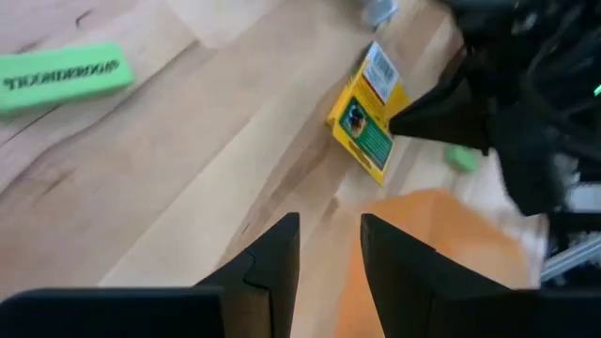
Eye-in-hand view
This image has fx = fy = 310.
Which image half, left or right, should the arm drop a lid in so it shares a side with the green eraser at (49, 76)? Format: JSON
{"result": "left"}
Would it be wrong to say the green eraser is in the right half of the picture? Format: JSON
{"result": "yes"}
